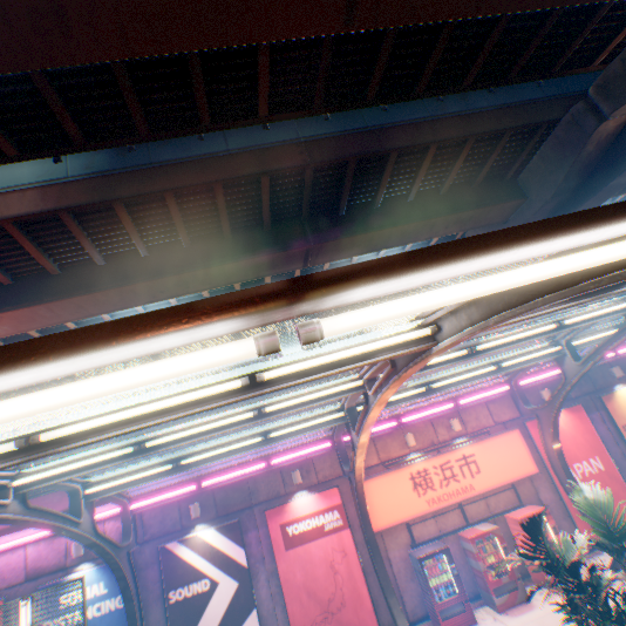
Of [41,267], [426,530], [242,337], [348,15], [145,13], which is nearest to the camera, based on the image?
[145,13]

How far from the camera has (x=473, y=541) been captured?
12.8m

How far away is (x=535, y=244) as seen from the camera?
1.52m

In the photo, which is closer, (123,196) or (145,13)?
(145,13)

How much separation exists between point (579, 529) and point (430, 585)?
19.9 feet

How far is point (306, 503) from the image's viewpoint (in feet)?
44.1

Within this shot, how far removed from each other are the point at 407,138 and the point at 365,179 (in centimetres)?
235

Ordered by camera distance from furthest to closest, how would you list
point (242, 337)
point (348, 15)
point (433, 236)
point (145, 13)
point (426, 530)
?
point (242, 337)
point (433, 236)
point (426, 530)
point (348, 15)
point (145, 13)

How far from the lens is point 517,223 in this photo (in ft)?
64.5

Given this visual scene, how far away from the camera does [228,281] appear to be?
17.2 meters

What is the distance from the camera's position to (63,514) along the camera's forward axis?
8.17 m

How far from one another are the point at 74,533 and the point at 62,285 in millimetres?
9717

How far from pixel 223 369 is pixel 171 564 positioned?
2349cm

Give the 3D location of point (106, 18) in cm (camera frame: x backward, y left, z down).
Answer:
(-627, 372, -531)

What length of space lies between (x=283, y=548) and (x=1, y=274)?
14312 mm

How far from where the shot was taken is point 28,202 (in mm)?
11929

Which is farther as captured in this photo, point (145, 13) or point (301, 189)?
point (301, 189)

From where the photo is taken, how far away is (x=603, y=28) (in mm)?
12411

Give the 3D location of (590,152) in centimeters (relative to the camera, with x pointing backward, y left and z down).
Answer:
(-1576, -1153, -673)

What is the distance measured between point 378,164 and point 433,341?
12556 millimetres

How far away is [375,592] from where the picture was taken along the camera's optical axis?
1290 cm

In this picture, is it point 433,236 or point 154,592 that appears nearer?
point 154,592

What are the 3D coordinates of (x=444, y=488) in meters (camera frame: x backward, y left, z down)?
(-13.97, -4.65, 6.17)
